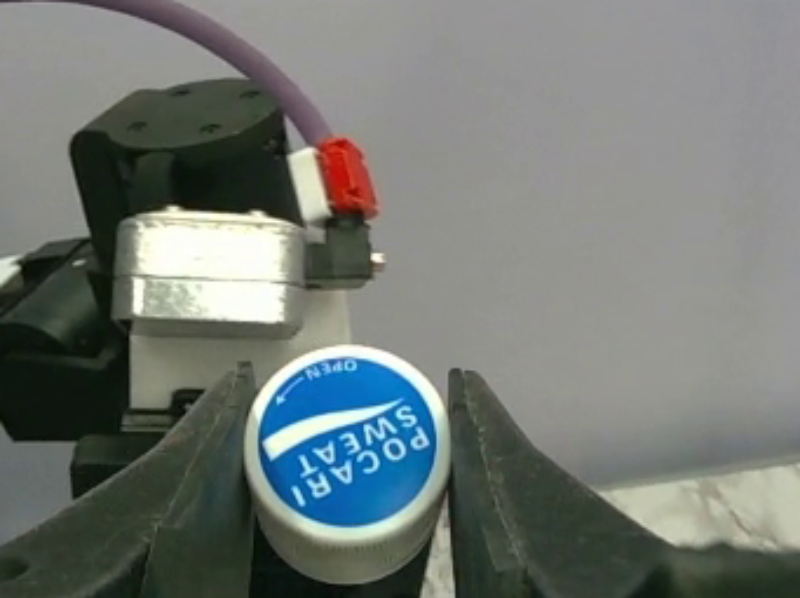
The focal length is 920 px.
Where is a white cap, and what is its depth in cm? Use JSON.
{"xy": [348, 430], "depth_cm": 11.7}
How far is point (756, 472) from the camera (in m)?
0.93
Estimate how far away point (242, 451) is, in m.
0.12
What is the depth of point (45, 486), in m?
0.85
